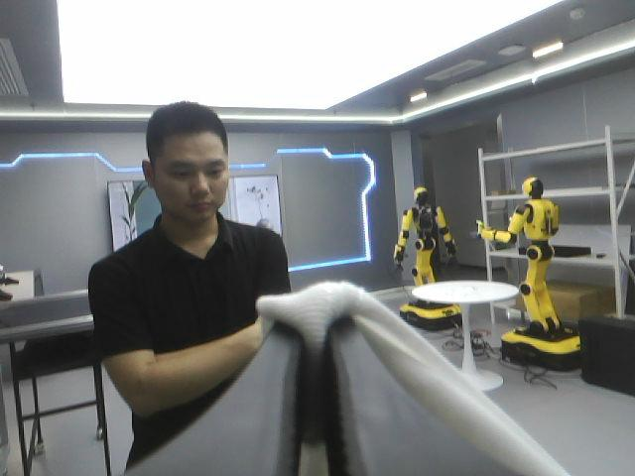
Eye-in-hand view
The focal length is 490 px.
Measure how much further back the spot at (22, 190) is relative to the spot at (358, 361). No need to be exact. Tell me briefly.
I'd say 4.5 meters.
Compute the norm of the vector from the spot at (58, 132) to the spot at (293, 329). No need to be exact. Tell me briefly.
Close to 5.4 meters.
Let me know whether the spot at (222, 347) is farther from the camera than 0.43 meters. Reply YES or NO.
YES
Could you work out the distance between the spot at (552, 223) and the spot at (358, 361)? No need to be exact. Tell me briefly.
approx 4.0 meters
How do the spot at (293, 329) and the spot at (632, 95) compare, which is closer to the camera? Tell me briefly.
Should be the spot at (293, 329).
